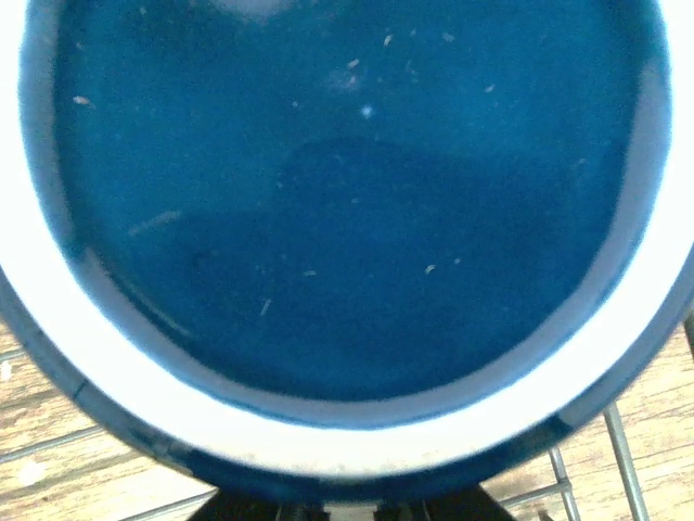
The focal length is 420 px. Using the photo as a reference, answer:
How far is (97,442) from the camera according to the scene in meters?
0.149

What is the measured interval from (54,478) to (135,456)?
2.8 centimetres

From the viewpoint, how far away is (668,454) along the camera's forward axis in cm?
16.4

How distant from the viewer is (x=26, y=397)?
0.148 meters

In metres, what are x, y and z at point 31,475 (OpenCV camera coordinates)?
(-0.109, 0.075, 0.147)

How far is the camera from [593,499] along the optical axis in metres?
0.161

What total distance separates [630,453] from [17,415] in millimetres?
228

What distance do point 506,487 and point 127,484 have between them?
0.457 feet

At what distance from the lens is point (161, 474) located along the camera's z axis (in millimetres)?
150

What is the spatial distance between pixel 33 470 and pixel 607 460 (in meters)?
0.212

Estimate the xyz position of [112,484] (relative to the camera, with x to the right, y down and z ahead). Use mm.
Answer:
(-83, 80, 149)

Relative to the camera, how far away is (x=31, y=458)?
14.7 cm

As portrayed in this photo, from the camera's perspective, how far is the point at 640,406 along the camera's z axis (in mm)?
164

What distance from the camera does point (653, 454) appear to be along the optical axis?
0.164m

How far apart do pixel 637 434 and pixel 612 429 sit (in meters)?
0.010

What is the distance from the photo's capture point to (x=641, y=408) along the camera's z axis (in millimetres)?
164

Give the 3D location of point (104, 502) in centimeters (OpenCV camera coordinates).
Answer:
(-8.5, 8.5, 14.8)
